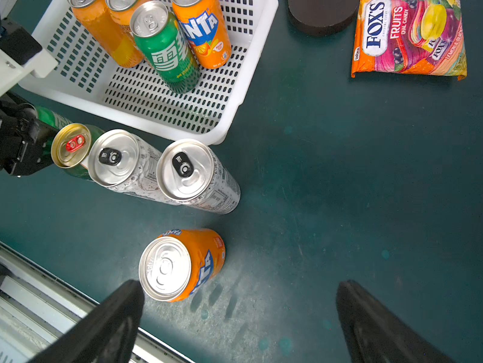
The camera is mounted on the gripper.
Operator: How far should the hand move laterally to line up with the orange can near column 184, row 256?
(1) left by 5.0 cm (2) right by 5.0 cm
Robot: 1
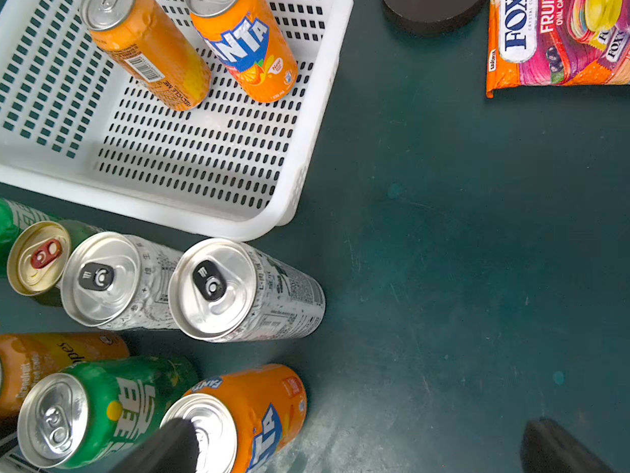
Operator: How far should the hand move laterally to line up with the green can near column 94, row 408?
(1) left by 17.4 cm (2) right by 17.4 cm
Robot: 1
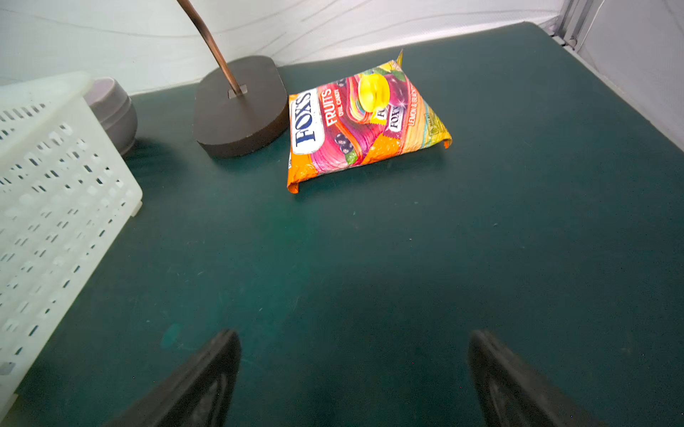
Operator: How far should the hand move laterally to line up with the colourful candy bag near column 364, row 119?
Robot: right by 1.4 cm
